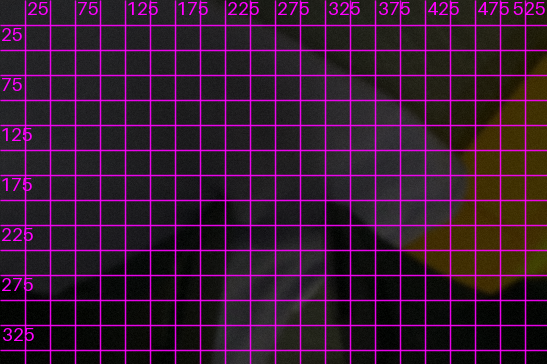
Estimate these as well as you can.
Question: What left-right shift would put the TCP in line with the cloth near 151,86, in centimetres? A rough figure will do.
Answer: 3 cm to the left

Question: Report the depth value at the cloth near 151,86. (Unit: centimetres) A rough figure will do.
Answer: 11 cm

